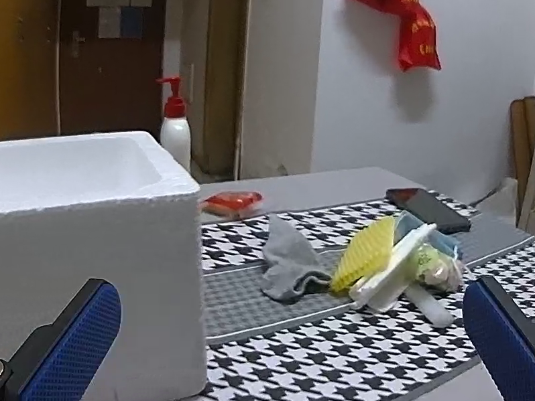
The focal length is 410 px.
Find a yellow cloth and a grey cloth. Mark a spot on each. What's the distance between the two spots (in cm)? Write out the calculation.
Yellow cloth: at (367, 254), depth ≈ 42.4 cm
Grey cloth: at (296, 272), depth ≈ 41.8 cm
Offset in the image plane ≈ 7.7 cm
Depth offset = 42.4 - 41.8 = 0.6 cm
Total distance = √(offset in the image plane² + depth offset²) = √(7.7² + 0.6²) = 7.7 cm
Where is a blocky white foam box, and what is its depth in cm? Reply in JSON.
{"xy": [28, 218], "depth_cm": 18.4}
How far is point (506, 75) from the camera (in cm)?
214.6
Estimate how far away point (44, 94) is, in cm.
265.1
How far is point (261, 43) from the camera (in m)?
2.10
